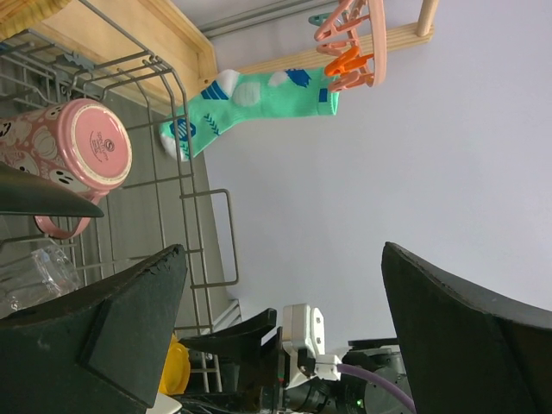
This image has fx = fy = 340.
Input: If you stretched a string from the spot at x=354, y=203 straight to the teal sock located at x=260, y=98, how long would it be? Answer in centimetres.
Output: About 36.5 cm.
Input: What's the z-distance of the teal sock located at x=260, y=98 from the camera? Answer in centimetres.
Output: Approximately 61.0 cm.
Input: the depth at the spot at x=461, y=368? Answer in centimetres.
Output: Roughly 8.0 cm from the viewpoint.
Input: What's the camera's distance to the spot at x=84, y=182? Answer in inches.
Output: Depth: 11.6 in.
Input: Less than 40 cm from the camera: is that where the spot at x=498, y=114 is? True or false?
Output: False.
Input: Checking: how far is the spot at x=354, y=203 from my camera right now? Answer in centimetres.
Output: Looks like 83.3 cm.
